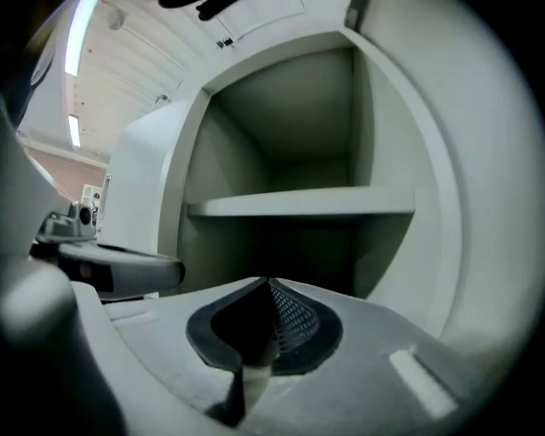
The scene depth at the point at 334,167 is 0.422 metres.
The camera sees the point at 195,250 at a depth of 0.203 metres.
The direct distance between the point at 310,135 and the point at 220,136 works out to 0.238 metres.
The distance from the camera to the point at 382,203 comes out to 0.090 metres.
For the point at 371,135 versus the point at 220,136, the deeper object is the point at 220,136.
Seen from the camera, the point at 310,135 lies at a depth of 0.318 metres.
